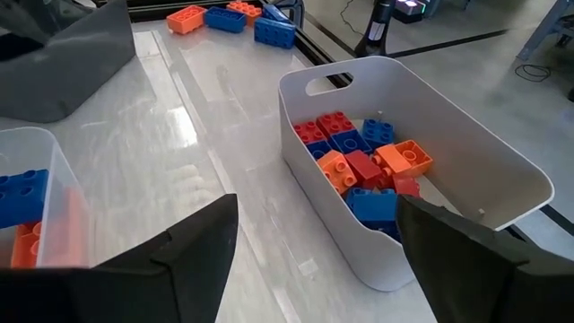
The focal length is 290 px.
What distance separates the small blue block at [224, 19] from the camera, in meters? 0.476 meters
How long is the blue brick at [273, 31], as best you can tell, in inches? 2.5 inches
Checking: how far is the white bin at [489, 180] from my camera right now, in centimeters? 23.9 centimeters
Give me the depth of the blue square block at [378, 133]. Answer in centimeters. 30.9 centimeters
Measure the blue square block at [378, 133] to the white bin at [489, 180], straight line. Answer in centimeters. 11.0 centimeters
